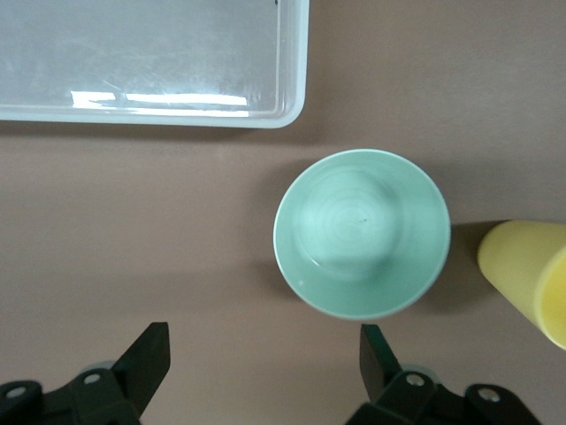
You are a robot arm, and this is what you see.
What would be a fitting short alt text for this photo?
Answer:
Gripper above pastel tableware and a clear tub
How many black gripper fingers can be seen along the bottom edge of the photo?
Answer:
There are two black gripper fingers.
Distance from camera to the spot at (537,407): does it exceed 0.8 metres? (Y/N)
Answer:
N.
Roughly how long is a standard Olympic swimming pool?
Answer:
50 metres
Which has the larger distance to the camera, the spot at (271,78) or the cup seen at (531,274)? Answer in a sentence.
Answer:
The spot at (271,78) is more distant.
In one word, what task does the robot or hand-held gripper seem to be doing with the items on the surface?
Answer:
Tidying
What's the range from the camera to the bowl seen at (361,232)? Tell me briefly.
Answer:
0.282 metres.
